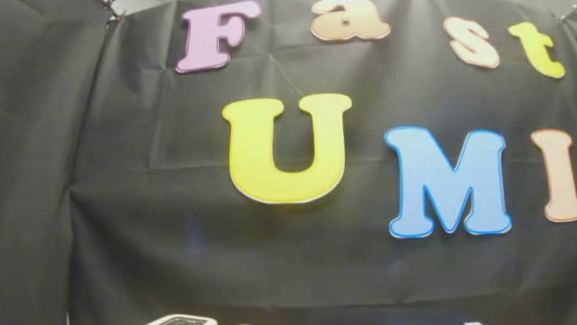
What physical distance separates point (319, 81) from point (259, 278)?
663 millimetres

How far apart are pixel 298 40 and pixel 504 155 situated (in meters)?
0.763

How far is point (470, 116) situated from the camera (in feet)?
2.816

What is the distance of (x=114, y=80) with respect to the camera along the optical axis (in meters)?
1.044

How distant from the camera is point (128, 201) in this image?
0.850 meters

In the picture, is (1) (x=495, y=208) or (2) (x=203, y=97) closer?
(1) (x=495, y=208)

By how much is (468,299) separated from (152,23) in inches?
60.53

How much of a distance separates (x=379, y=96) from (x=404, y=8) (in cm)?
50.3

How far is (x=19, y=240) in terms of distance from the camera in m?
0.574

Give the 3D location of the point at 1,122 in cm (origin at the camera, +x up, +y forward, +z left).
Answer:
(16.8, 59.3, 73.0)

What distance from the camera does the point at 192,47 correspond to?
108.9 centimetres

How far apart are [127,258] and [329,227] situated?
0.582 metres

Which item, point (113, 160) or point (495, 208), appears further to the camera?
point (113, 160)

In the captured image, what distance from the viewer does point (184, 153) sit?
2.967 feet

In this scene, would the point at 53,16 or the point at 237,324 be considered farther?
the point at 53,16

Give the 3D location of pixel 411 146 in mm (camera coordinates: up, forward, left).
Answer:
(59, 840, -334)

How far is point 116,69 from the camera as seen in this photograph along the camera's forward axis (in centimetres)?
107.2

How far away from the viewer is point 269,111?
3.027ft

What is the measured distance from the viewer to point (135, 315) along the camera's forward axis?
0.766 meters

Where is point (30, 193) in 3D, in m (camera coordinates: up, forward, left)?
(-0.058, 0.648, 0.671)

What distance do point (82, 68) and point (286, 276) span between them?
1062mm
